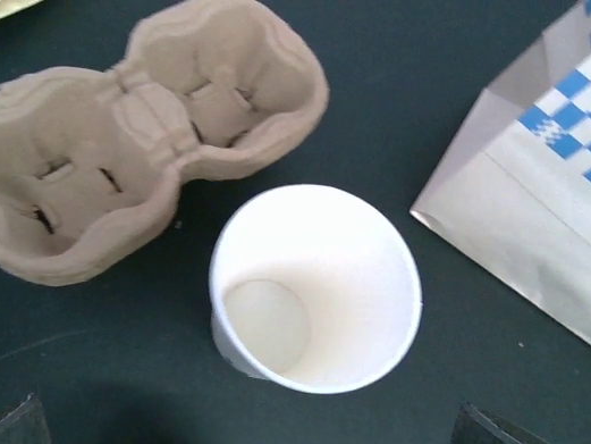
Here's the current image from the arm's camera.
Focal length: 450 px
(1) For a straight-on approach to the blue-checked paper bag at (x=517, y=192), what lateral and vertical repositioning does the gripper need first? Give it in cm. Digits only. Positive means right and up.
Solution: 15.9, 0.1
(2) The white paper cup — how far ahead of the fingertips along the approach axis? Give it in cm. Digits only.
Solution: 16.1
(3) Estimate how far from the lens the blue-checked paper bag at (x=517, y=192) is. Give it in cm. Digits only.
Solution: 26.6
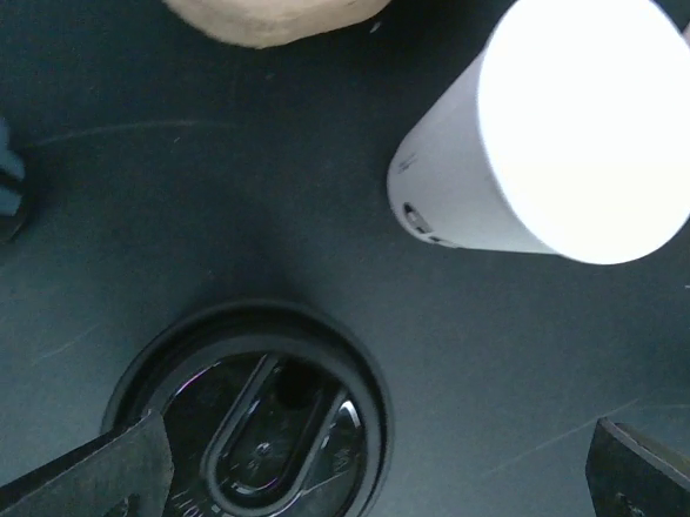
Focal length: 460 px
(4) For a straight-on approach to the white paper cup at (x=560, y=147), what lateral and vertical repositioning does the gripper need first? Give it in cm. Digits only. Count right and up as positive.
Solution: 5.2, 4.9
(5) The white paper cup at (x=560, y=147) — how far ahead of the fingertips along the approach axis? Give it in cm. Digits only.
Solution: 6.9
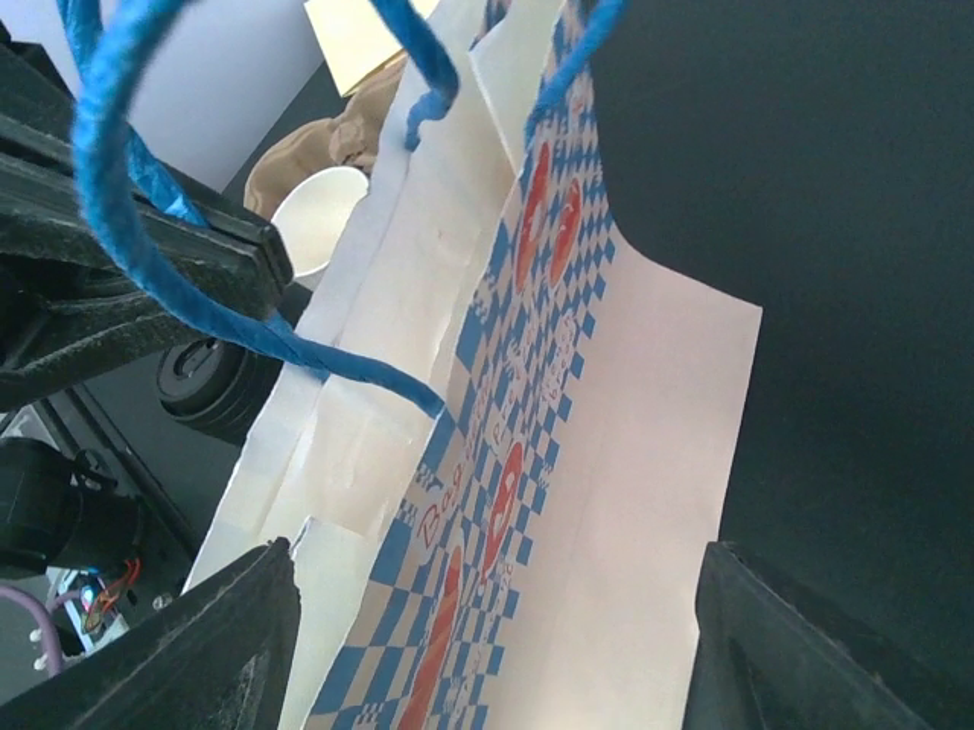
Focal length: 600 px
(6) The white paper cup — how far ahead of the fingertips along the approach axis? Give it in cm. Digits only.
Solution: 35.5
